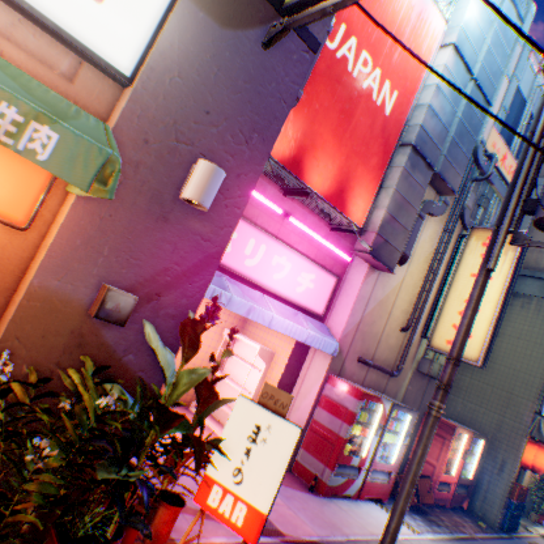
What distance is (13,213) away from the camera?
3541 mm

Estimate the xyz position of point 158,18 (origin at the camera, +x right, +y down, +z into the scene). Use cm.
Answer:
(-107, -239, 384)

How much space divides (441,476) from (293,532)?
6372mm

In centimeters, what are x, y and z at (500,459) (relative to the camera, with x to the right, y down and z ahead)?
(639, 523, 1195)

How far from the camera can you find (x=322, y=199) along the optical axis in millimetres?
7604

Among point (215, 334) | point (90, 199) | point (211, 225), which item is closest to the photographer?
point (90, 199)

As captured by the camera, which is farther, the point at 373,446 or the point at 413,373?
the point at 413,373

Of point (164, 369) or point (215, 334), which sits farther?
point (215, 334)

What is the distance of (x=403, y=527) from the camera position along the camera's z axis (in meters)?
8.30

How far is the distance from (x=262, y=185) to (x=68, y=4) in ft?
14.9

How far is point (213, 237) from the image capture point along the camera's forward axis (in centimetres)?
450

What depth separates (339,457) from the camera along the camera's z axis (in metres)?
8.04

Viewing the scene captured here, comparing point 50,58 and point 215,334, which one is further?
point 215,334

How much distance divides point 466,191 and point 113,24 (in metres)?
9.54

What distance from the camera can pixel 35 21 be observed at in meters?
3.34

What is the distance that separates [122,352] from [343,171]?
5.31 m

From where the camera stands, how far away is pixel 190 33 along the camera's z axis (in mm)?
3933

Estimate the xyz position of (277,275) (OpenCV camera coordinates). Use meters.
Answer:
(0.11, 0.05, 8.09)

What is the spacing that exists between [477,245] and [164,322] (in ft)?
29.3

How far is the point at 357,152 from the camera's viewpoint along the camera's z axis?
7.91m

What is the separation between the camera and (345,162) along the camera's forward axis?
7.76 meters

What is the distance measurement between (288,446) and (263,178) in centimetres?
480

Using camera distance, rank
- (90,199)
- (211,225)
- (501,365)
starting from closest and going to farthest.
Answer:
(90,199), (211,225), (501,365)
